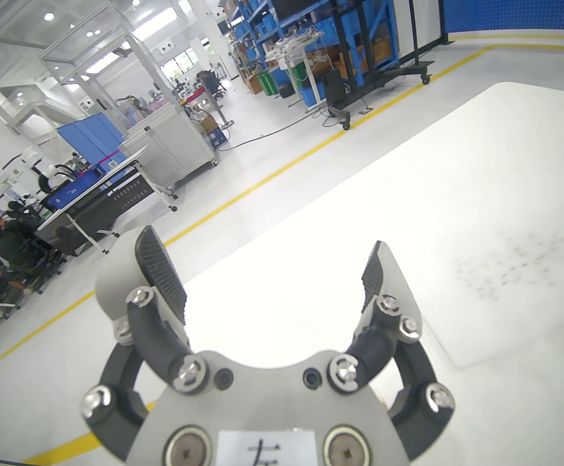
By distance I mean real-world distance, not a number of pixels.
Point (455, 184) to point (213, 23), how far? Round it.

The distance is about 308 inches.

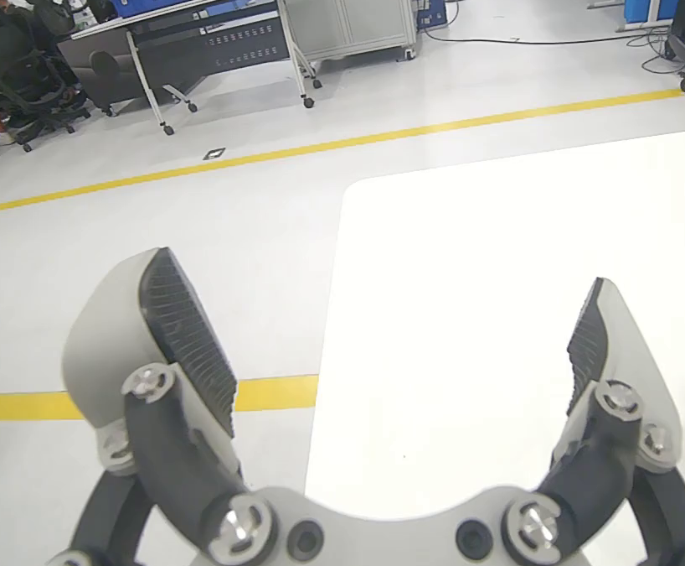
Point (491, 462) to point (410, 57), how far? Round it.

The distance is about 124 inches.

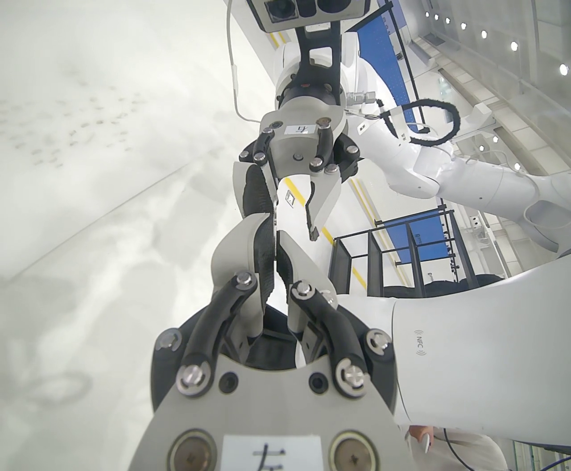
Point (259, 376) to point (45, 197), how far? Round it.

The distance is about 9 inches.

